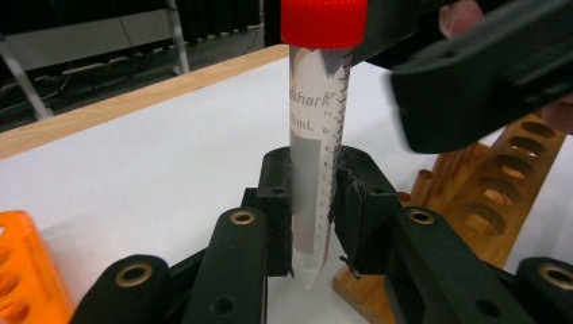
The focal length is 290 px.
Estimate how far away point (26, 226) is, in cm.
18.5
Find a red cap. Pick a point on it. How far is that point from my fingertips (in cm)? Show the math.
Where the fingertips would meet: at (313, 179), depth ≈ 11.2 cm
Red cap: at (323, 23), depth ≈ 6.0 cm
Forward = object depth − fingertip depth = 6.0 − 11.2 = -5.2 cm
Right of the fingertips ≈ -0.3 cm
Down from the fingertips ≈ -3.5 cm
Straight-line distance = √(forward² + right² + down²) = √((-5.2)² + (-0.3)² + (-3.5)²) = 6.3 cm
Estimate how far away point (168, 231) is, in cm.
24.1
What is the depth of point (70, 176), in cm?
28.5
